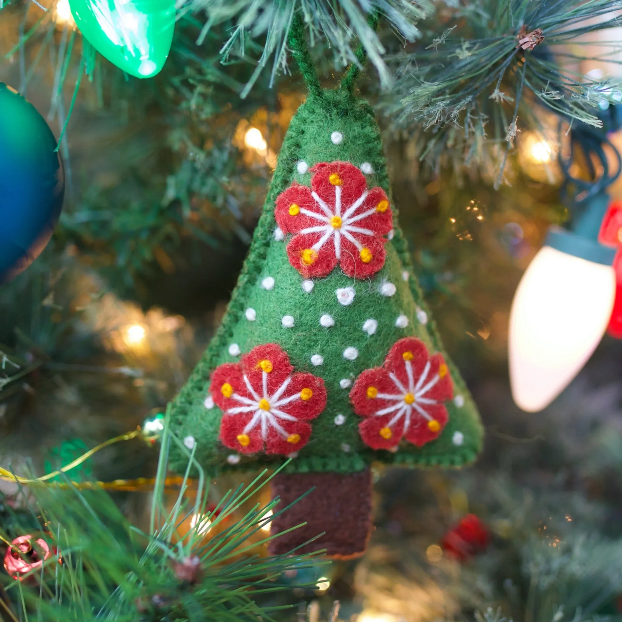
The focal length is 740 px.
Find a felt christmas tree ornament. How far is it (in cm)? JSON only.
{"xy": [327, 339], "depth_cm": 19.8}
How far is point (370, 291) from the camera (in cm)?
19.9
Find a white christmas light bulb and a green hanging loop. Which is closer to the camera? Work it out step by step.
White christmas light bulb: pixel (556, 323), depth: about 22.7 cm
Green hanging loop: pixel (303, 55), depth: about 19.0 cm
Depths: 19.0 < 22.7
Closer to the camera: green hanging loop
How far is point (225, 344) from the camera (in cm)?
21.0
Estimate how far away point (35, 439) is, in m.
0.254
